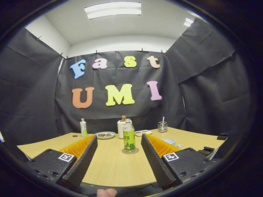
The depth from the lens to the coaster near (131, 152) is 0.393 meters.
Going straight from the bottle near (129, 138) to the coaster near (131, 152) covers 0.103 meters.
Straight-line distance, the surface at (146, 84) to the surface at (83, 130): 0.963 meters.
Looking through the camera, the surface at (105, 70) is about 1.138 meters away.
